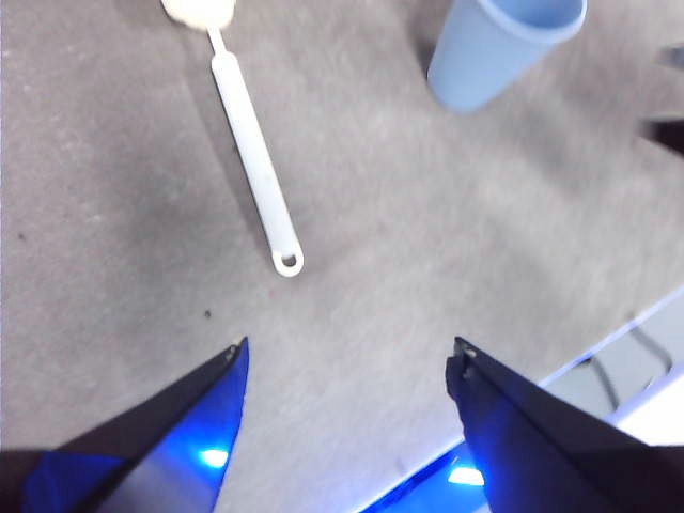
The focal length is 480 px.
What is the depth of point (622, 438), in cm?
6.8
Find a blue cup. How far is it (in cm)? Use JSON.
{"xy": [493, 40], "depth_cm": 32.8}
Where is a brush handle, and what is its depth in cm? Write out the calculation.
Location: (285, 250)
Endpoints: (222, 50), (293, 275)
Apparent span = √((293 − 222)² + (275 − 50)²) = 236 px
Physical span ≈ 17.8 cm
Depth = focal length × physical span ÷ apparent span = 480 × 17.8 ÷ 236 = 36.2 cm
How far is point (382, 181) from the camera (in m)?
0.373
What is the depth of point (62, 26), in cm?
35.3
